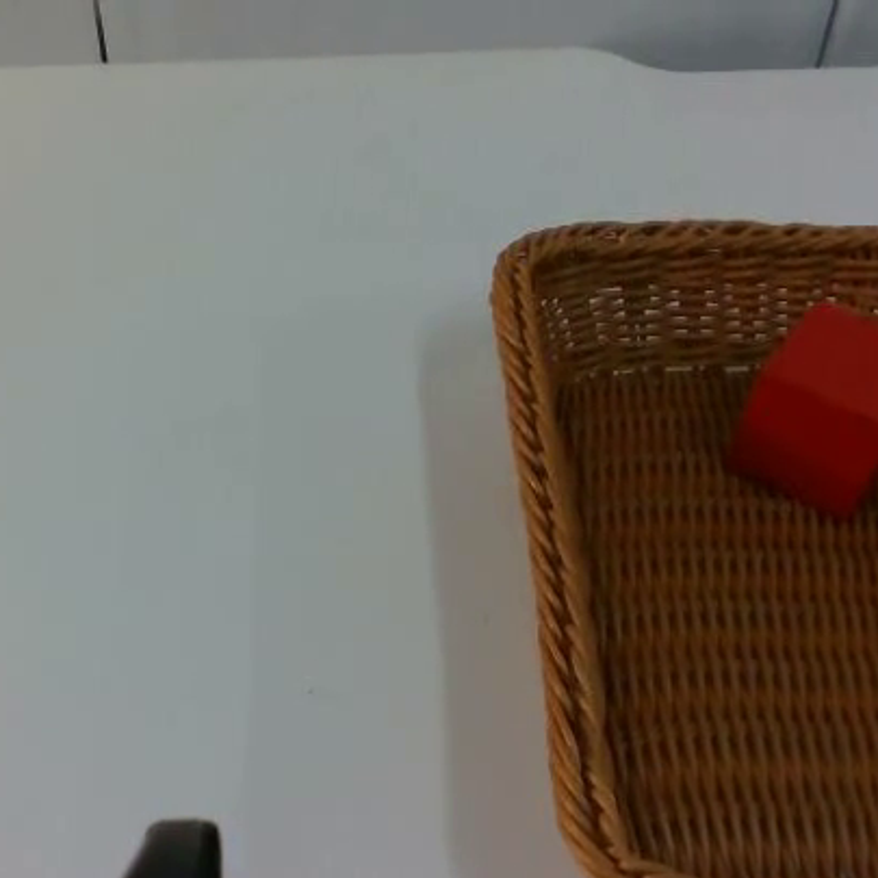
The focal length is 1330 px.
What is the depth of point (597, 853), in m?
0.36
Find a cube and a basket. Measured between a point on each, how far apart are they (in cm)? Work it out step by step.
Cube: pixel (840, 391), depth: about 46.2 cm
Basket: pixel (742, 644), depth: about 45.7 cm
Difference in the image plane: about 9.4 cm
Depth difference = 46.2 - 45.7 = 0.5 cm
Straight-line distance = sqrt(difference in the image plane^2 + depth difference^2) = sqrt(9.4^2 + 0.5^2) = 9.4 cm
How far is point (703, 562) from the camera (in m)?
0.48
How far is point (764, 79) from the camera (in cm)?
70.7
